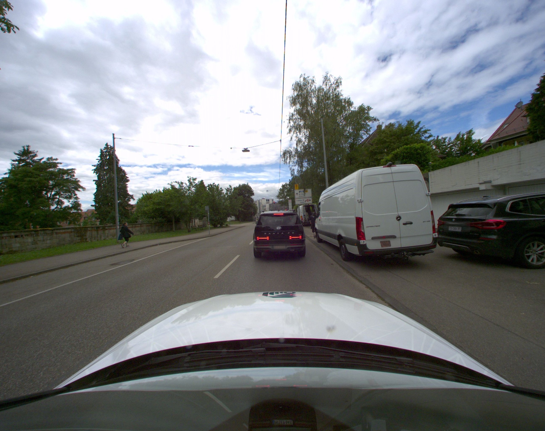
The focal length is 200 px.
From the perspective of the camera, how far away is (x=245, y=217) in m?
73.6

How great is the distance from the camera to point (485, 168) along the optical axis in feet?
29.6

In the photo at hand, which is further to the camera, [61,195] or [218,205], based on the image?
[61,195]

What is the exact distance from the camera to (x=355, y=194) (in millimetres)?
5207

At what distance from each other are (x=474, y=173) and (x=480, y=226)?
22.6 ft

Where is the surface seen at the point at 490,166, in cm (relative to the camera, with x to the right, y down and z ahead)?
(926, -202, 880)

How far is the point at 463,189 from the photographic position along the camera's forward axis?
10.3 metres

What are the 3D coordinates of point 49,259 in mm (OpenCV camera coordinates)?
(-10858, 2133, 9782)

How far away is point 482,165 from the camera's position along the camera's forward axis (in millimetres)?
9136

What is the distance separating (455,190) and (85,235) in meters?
25.7

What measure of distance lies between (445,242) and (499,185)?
629 cm

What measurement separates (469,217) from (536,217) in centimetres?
115

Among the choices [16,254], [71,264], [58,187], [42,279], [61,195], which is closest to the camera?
[42,279]

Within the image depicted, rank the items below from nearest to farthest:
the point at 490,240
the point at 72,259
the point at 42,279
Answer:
1. the point at 490,240
2. the point at 42,279
3. the point at 72,259

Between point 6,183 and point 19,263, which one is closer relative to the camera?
point 19,263

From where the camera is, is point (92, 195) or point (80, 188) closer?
point (80, 188)

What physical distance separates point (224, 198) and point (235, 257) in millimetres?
32145

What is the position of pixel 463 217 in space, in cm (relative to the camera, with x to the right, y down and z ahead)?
(475, 8, 517)

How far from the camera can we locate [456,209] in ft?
19.1

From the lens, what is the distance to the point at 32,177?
36.1 meters

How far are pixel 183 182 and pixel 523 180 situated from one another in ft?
80.9

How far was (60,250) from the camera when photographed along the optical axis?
12.4m

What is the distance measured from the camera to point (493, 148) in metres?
13.1
